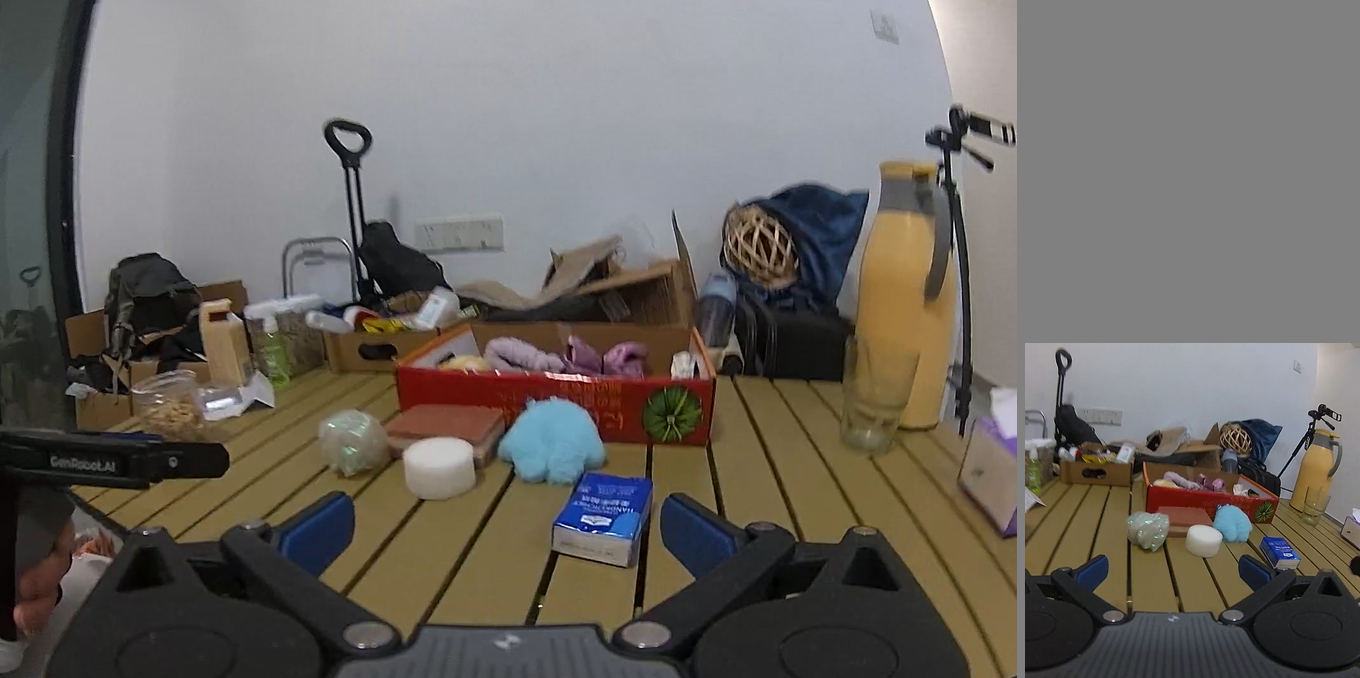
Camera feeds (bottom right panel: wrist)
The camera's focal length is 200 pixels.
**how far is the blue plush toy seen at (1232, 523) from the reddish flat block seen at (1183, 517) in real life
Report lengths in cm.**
10.4 centimeters

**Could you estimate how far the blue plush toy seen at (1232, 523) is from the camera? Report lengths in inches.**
15.7 inches

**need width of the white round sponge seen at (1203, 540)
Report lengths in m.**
0.058 meters

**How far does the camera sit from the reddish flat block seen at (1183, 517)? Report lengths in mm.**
381 millimeters

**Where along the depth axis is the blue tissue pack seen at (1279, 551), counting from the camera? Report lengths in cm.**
32.1 centimeters

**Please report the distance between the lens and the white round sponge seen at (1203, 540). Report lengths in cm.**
31.6 centimeters

